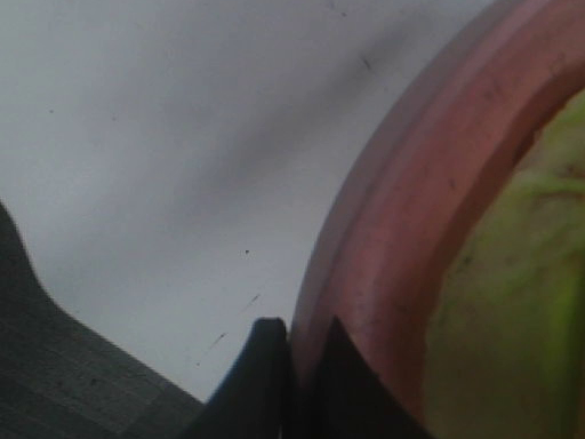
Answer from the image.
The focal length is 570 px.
Which is nearest the camera out of pixel column 157, row 189 and pixel column 538, row 96?
pixel column 538, row 96
How far from the camera would you say the plate at column 406, row 221 is, in centimetres? Digits only.
11.8
What's the camera's distance to the sandwich at column 520, row 301, in centimetres? Digits only.
13.2
Distance of pixel column 379, row 344 from the lens, in centimetres? Digits only.
12.4
How far away does pixel column 440, row 204 sit from the point where this was shot, in centimetres? Digits only.
12.0
How far is pixel column 207, row 333 from where the picture was taken, in centimetres? Digits only.
26.3
Depth-wise, how much farther is pixel column 80, row 372 than pixel column 495, row 192, in centimetres? Digits only.
89.7
how far apart the sandwich at column 520, row 301 and the plate at column 406, row 221
I need it in centimetres. Digits only.
3.7
